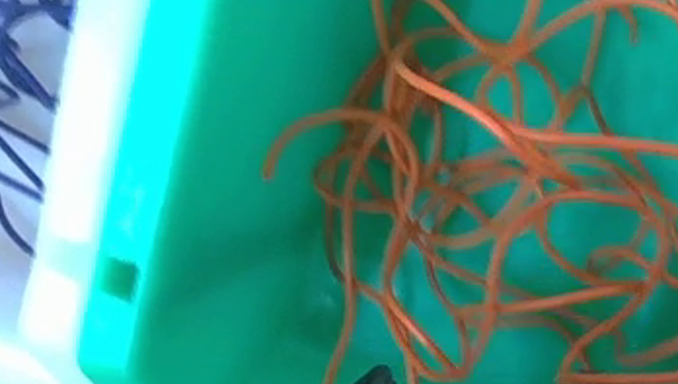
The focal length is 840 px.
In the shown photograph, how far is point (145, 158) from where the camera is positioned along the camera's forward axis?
13.8cm

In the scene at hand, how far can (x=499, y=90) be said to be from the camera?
194 millimetres

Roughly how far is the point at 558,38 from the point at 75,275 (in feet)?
0.371

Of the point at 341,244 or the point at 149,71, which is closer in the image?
the point at 149,71

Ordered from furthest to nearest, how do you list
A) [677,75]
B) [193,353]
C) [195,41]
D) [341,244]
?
[341,244]
[677,75]
[193,353]
[195,41]

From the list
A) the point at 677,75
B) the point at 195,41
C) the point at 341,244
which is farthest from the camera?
the point at 341,244

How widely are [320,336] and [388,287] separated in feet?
0.078

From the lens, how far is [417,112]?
0.647ft

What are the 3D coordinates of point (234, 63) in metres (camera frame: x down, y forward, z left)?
(-0.020, 0.143, 0.016)

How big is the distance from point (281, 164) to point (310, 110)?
0.013 m

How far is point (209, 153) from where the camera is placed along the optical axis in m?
0.145

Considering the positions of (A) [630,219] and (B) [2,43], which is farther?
(B) [2,43]

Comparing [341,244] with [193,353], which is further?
[341,244]

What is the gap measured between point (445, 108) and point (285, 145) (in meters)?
0.043

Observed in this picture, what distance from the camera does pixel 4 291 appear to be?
21.4cm

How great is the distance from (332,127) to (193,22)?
0.207 ft

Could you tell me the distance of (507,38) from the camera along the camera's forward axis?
193 mm

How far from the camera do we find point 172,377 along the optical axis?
0.516 ft

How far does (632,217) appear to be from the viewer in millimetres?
186

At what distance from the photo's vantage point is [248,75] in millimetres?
149

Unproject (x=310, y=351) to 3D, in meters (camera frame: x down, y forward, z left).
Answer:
(0.039, 0.205, 0.006)

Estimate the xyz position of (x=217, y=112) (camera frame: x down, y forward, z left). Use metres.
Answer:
(-0.012, 0.143, 0.018)

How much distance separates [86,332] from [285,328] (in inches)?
2.67
